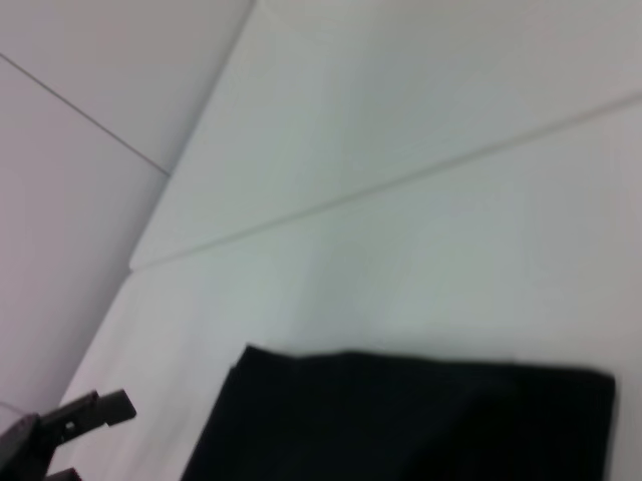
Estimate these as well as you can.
The image puts the shirt near 401,422 at a depth of 13.3 inches.
Pixel 308,23 sits 33.2 inches from the camera.
The distance from the shirt near 401,422 to pixel 216,194 is 19.0 inches.
The z-distance from the camera to pixel 451,277 is 15.0 inches.
Of pixel 437,272 and pixel 61,76, nearest the camera position is pixel 437,272.
